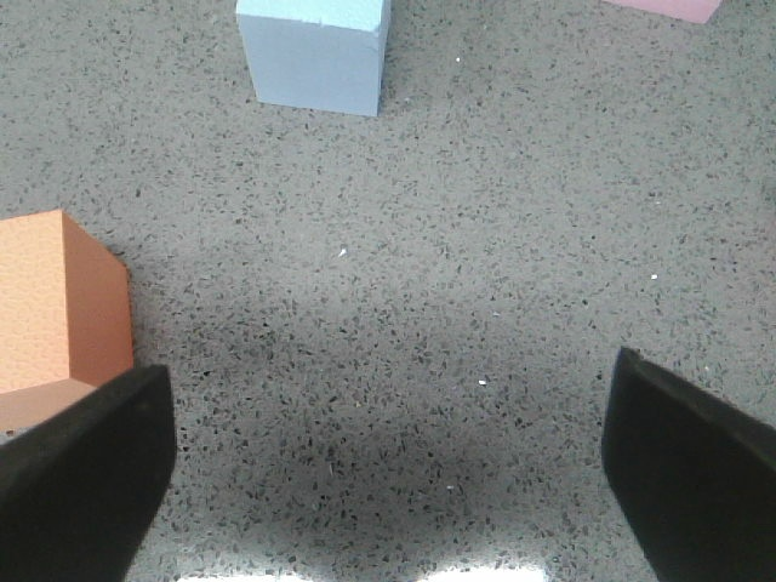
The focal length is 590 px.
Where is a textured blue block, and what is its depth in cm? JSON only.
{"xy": [313, 51], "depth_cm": 25.8}
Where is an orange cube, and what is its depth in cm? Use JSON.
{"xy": [66, 326], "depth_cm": 19.4}
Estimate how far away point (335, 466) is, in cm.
23.9
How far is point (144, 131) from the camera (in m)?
0.29
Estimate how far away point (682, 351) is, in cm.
26.1
